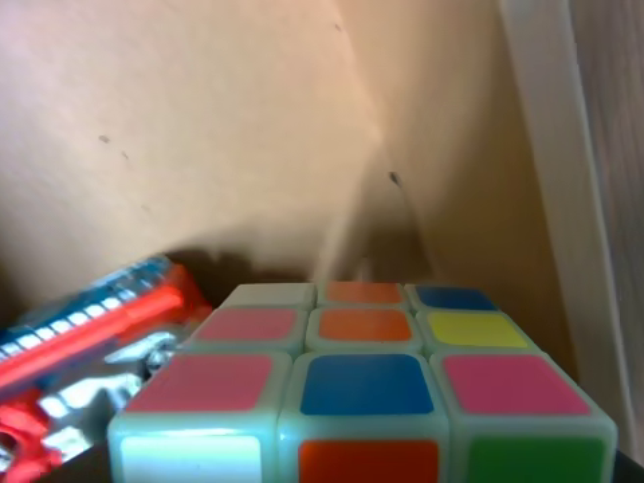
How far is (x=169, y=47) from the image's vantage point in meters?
0.143

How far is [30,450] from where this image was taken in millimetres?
111

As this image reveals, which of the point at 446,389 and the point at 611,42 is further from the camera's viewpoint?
the point at 611,42

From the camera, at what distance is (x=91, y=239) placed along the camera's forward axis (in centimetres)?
15.5

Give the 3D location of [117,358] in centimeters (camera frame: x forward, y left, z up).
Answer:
(11.8, 5.3, -3.1)

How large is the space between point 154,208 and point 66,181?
2.8 cm

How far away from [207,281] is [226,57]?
79 mm

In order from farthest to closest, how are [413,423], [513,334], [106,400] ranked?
1. [106,400]
2. [513,334]
3. [413,423]

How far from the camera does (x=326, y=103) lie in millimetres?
158

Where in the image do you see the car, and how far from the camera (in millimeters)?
(54,350), 120 millimeters

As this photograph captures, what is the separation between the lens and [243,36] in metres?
0.147

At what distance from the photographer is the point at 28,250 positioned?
15.2cm

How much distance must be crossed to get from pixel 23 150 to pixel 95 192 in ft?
0.076

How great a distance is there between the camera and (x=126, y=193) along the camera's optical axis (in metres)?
0.153

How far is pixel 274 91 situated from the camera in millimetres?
153

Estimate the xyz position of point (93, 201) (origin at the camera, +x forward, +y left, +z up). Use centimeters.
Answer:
(15.2, 7.6, 1.3)

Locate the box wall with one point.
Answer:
[550, 160]

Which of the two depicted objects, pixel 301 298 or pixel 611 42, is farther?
pixel 611 42

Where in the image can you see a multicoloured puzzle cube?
(362, 389)

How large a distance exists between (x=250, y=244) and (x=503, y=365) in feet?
0.383
